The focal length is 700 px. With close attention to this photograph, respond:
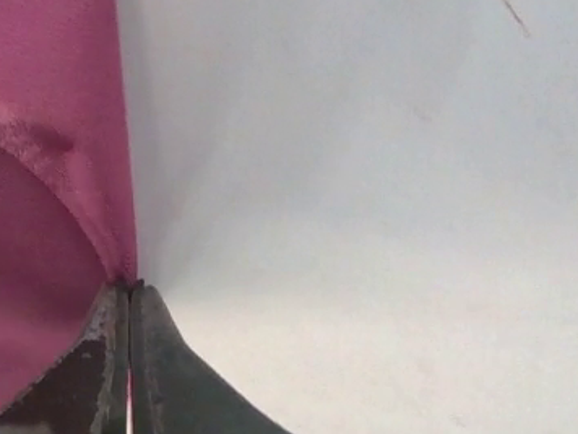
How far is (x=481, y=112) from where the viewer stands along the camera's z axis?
0.524ft

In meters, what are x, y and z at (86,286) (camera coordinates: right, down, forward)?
(-0.042, 0.015, 0.142)

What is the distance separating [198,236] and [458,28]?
0.222ft

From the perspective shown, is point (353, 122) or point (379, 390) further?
point (379, 390)

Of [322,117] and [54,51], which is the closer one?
[54,51]

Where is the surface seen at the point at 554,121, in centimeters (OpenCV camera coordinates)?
(5.5, -2.1, 16.5)

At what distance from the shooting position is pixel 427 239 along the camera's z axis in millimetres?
165

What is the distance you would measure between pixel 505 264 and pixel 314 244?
4.6 centimetres

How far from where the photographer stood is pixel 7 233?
5.28 inches

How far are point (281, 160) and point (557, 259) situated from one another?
0.232 feet

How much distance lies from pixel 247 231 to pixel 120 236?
2.8 cm

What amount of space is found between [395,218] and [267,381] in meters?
0.047

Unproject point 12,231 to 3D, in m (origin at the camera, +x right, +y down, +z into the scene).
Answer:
(-0.056, 0.003, 0.134)

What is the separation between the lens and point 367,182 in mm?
157

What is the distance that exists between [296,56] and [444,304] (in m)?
0.068

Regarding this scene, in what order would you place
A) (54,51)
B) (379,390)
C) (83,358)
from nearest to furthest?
(83,358) < (54,51) < (379,390)

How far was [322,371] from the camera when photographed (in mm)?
168

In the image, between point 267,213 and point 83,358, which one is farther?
point 267,213

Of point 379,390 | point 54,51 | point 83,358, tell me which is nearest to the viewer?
point 83,358

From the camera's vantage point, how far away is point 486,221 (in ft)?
0.551

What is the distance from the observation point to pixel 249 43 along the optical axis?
0.461 ft

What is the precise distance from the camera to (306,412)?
0.170m

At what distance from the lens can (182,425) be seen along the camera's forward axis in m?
0.078
